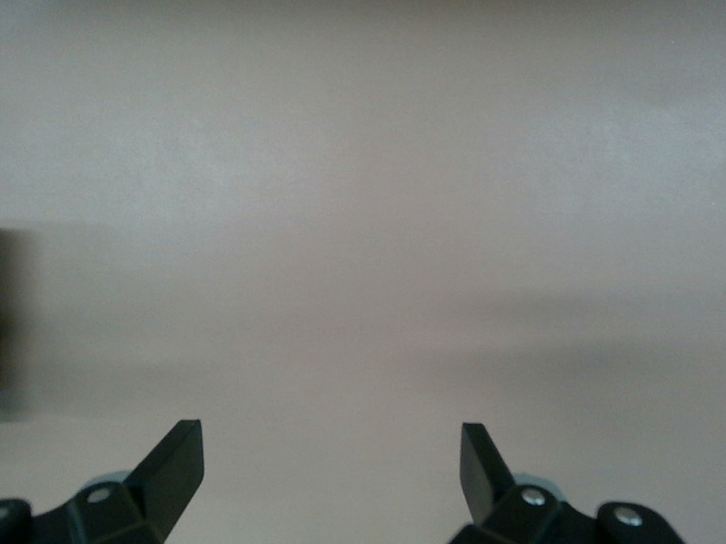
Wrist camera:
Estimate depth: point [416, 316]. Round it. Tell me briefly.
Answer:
The depth is 55 cm.
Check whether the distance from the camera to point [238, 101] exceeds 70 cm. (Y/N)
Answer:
N
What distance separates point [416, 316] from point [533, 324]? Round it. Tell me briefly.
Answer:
Roughly 15 cm in a straight line.
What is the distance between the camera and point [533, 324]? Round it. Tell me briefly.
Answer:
Roughly 54 cm from the viewpoint.
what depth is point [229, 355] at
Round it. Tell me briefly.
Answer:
Maybe 56 cm.
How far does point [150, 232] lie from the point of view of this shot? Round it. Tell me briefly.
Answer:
54 cm from the camera.
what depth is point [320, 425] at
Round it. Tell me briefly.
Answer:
57 cm from the camera.
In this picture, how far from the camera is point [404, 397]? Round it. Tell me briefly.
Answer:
It's roughly 56 cm from the lens.
